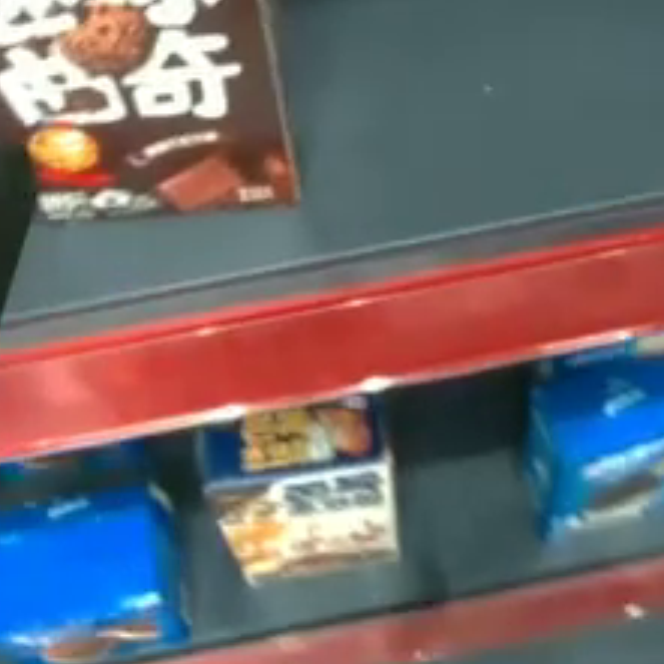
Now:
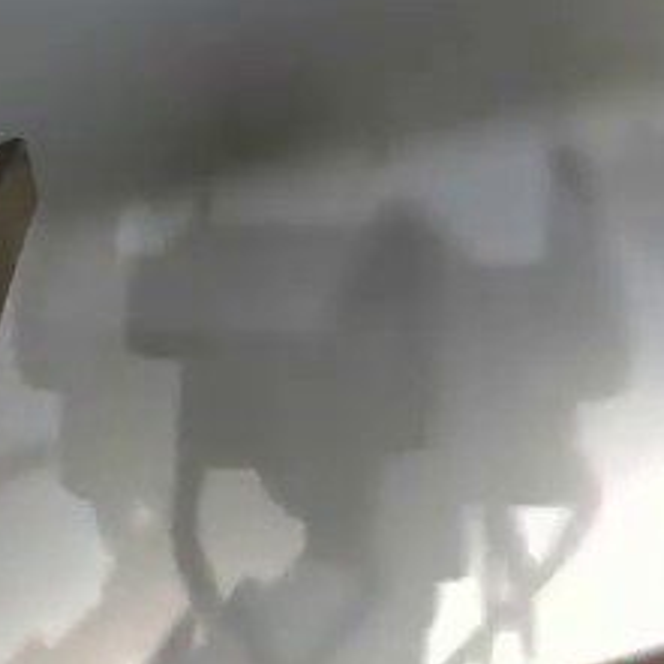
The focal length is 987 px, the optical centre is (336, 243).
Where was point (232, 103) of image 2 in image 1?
out of view
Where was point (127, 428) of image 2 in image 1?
[631, 24]
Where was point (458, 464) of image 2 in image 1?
out of view
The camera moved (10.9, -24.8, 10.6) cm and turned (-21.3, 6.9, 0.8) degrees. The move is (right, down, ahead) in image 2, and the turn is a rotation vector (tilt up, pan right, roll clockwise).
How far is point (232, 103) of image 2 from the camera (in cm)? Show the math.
In image 1: out of view, so can't triangulate
Depth ≈ 23.0 cm
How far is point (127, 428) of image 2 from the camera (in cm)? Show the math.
In image 1: (631, 24)
Lens distortion: small
With the camera's turn undone = (631, 24) rotated by (21.3, -6.9, -0.8) degrees = (537, -408)
Disparity in y = -408 − 428 = -836 px
Pixels from centre = -408 − 243 = -651 px
Depth = (focal length × move down − pixels from centre × move ahead) ÷ disparity = (987 × (-24.8) − (-651) × 10.6) ÷ (-836) = (-24477.6 − (-6900.6)) ÷ (-836) = -17577 ÷ (-836) = 21.0 cm
